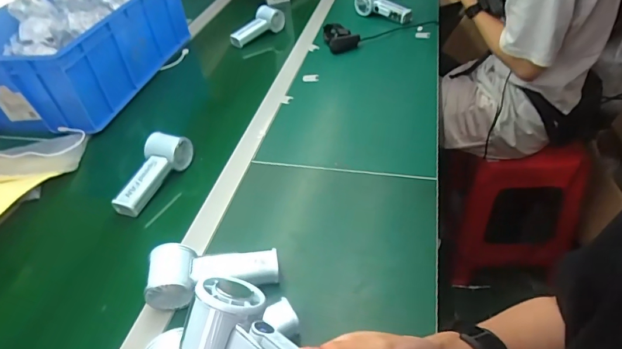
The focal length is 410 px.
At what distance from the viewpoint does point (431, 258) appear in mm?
520

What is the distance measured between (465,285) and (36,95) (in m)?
1.25

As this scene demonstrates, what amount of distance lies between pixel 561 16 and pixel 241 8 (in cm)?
84.2

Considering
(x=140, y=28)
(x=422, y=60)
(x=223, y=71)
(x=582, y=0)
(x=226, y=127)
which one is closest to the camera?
(x=582, y=0)

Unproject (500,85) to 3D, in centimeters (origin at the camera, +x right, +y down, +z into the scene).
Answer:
(47.0, -22.2, 101.5)

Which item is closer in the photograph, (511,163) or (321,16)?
(511,163)

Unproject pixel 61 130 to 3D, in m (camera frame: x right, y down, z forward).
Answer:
(-0.489, -0.087, 0.800)

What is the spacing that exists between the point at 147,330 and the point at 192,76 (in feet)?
2.75

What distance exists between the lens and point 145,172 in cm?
64.8

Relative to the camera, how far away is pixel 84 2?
3.327 feet

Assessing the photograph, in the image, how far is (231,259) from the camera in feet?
1.62

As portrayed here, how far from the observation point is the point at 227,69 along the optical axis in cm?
117.2

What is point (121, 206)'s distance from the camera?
608 mm

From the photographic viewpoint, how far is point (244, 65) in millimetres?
1151

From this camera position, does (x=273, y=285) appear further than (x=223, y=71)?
No

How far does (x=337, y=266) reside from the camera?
51.6cm

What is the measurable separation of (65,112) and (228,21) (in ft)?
1.80

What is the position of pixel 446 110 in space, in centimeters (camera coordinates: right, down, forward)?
(35.0, -16.7, 105.6)

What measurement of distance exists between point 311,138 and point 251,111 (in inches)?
12.79

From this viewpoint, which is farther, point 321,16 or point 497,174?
point 321,16

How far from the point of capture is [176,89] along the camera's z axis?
3.757 feet

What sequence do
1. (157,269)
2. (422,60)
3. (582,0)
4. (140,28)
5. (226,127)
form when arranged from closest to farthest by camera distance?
(157,269) → (582,0) → (140,28) → (422,60) → (226,127)

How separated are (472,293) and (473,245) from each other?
0.588ft
